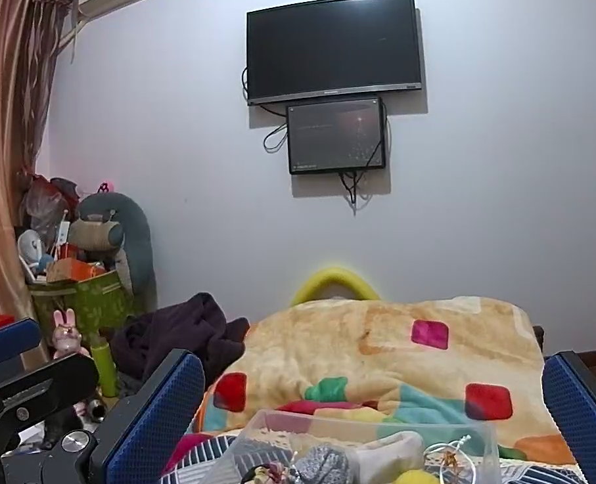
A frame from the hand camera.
Q1. What distance is the TV at column 335, row 46 from the camera at in m?
A1. 1.51 m

Q2. ok so pixel column 464, row 67 and the multicoloured patch blanket at column 403, row 360, which one is further away from the camera in this shot
A2. pixel column 464, row 67

Q3. does pixel column 497, row 151 sit closer to the lens than pixel column 240, row 271 does
A3. yes

Q4. What's the camera's distance to the smaller screen at column 337, row 137 in m?
A4. 1.56 m

